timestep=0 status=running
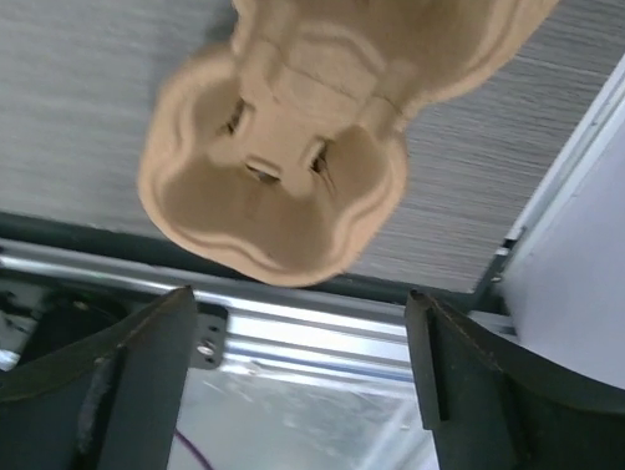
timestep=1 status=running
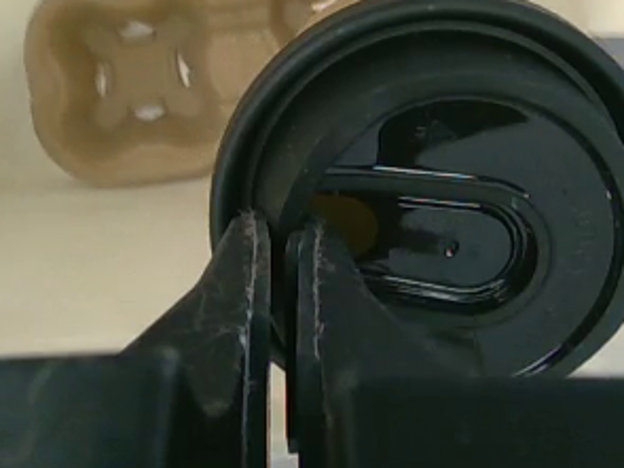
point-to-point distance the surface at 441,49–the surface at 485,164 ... 22 mm
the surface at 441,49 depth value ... 146 mm
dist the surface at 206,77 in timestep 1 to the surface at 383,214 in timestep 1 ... 261 mm
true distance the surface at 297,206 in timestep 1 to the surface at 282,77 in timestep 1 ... 24 mm
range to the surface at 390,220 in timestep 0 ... 288 mm
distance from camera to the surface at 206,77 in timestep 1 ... 397 mm
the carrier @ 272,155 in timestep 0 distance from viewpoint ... 245 mm
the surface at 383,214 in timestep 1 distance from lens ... 155 mm
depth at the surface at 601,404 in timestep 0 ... 60 mm
